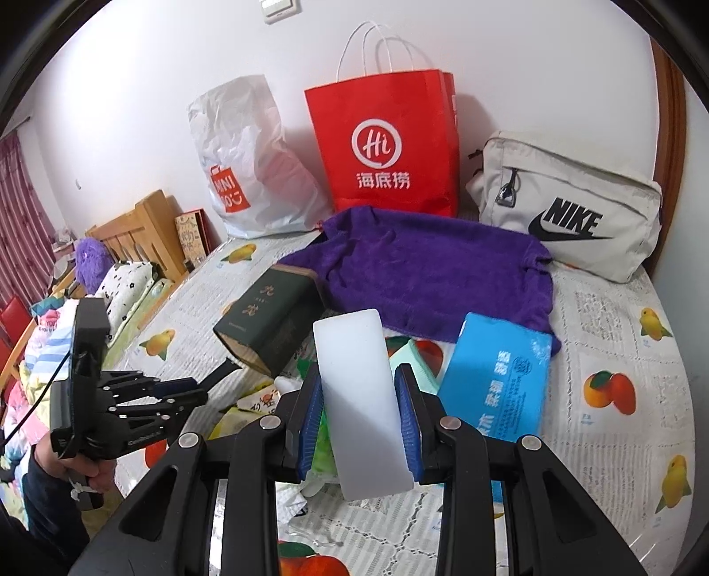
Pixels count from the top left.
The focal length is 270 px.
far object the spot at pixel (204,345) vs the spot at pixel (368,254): The spot at pixel (368,254)
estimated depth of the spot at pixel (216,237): 85.9 centimetres
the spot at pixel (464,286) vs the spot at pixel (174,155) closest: The spot at pixel (464,286)
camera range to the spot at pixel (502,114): 36.8 centimetres
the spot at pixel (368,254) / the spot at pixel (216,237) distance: 70.1 centimetres
